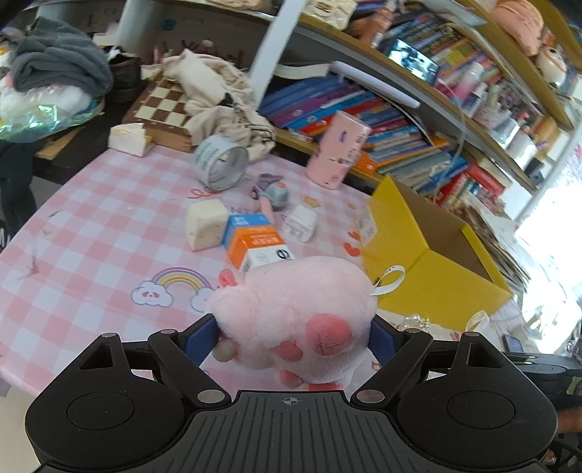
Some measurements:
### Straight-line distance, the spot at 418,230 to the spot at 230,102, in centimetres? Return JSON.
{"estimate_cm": 40.3}

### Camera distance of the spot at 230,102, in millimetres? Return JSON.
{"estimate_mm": 456}

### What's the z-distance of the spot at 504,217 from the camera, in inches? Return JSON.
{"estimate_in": 29.7}

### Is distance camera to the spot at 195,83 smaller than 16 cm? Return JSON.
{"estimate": false}

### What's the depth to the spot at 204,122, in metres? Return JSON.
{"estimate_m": 0.414}

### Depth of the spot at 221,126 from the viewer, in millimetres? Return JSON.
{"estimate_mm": 460}

